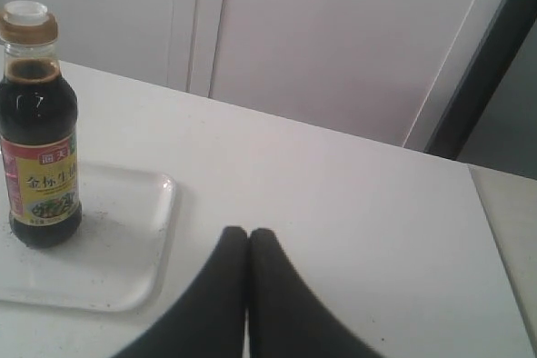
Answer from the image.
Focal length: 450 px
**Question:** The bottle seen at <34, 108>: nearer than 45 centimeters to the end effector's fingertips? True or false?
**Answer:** True.

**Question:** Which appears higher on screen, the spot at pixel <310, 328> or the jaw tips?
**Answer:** The jaw tips.

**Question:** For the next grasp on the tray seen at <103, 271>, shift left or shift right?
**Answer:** Left.

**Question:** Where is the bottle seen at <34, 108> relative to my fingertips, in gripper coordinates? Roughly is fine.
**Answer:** 17 centimeters left; 3 centimeters down; 25 centimeters forward.

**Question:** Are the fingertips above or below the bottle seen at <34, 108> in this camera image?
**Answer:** Below.

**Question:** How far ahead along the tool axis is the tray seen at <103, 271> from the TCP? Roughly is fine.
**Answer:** About 27 centimeters.

